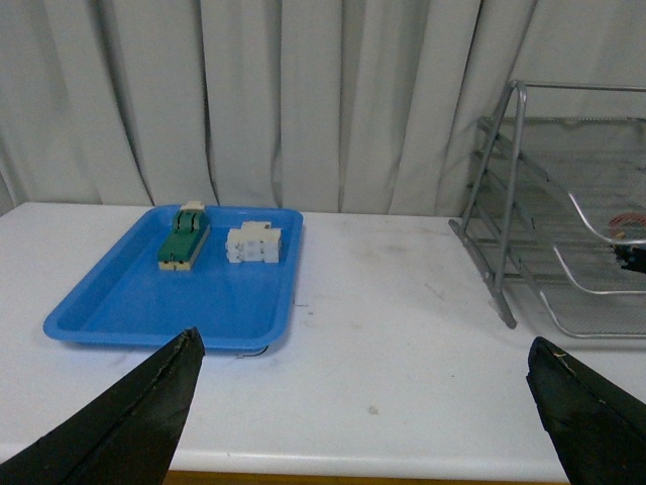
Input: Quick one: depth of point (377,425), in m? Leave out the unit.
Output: 0.37
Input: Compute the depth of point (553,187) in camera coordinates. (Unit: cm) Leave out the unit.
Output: 41
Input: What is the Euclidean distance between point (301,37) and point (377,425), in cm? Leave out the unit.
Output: 50
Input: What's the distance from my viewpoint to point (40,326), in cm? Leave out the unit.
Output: 47
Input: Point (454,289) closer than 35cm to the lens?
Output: No
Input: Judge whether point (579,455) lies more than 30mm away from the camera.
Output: Yes
